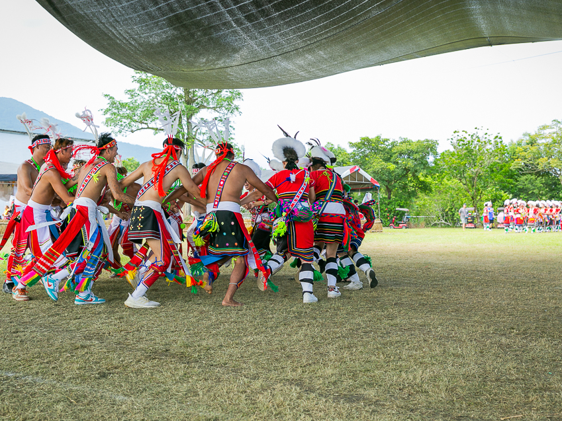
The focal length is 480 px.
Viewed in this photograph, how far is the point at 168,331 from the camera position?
3.71 meters

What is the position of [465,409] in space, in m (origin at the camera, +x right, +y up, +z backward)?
(0.85, -0.92, -2.19)

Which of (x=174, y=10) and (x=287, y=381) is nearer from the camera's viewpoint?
(x=287, y=381)

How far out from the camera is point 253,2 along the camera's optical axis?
5.69m

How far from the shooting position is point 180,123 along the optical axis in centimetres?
2194

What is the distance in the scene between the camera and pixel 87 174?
4.98 meters

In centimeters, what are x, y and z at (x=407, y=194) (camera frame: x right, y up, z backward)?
(920, 115, -3460)

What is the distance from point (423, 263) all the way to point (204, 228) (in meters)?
5.27

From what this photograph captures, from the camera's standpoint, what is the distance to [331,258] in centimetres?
557

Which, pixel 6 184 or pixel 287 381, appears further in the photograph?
pixel 6 184

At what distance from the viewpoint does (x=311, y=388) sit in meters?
2.48

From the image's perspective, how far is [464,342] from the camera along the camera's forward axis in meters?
3.31

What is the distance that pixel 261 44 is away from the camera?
268 inches

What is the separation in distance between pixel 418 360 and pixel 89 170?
12.2 feet

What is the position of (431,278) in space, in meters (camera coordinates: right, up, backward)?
(2.13, -0.96, -6.72)

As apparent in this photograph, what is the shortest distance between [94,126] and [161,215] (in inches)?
74.0

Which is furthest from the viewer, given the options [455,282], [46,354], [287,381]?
[455,282]

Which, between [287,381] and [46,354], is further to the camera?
[46,354]

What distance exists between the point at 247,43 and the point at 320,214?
9.31 feet

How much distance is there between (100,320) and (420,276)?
15.0 ft

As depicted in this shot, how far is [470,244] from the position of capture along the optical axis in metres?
13.6

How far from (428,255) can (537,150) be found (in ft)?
83.2

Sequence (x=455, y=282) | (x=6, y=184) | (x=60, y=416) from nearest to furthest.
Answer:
(x=60, y=416), (x=455, y=282), (x=6, y=184)
